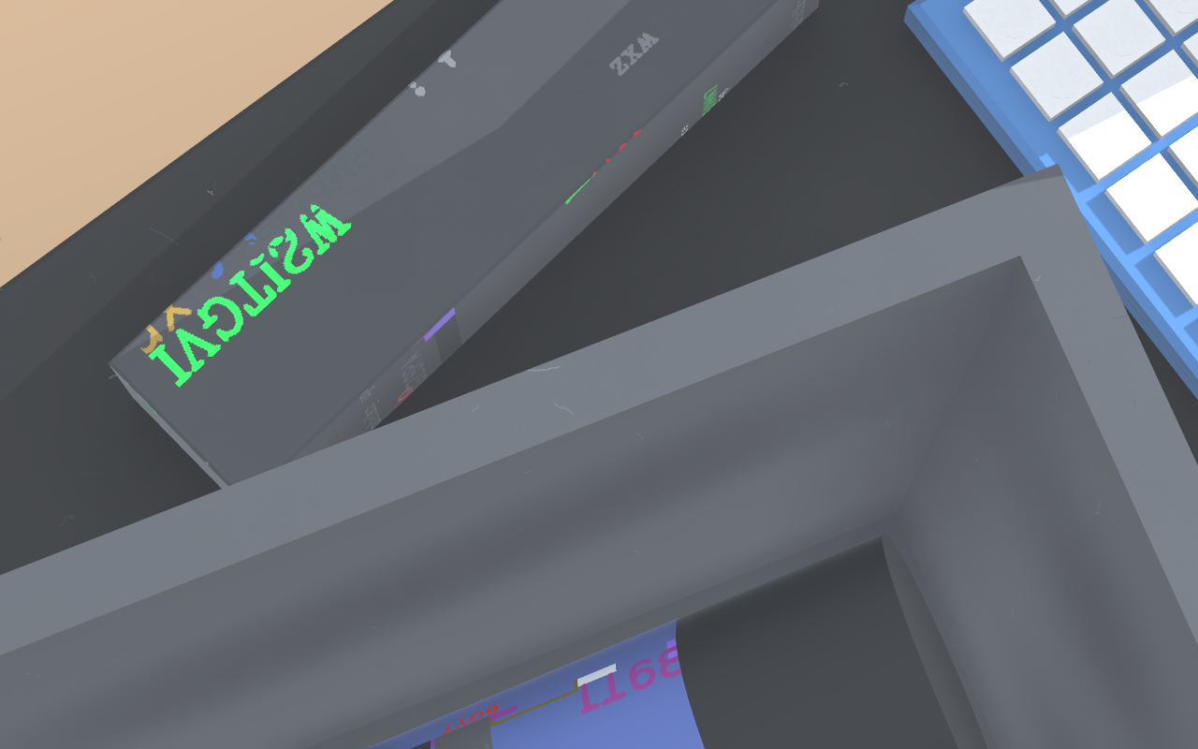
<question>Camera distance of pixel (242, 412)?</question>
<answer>64.5 cm.</answer>
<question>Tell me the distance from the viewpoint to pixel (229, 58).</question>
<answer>118.0 cm.</answer>
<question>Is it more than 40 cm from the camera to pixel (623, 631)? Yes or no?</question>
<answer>Yes.</answer>
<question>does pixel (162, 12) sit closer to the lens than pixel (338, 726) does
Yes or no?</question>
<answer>No.</answer>
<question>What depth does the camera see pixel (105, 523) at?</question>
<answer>67.6 cm.</answer>
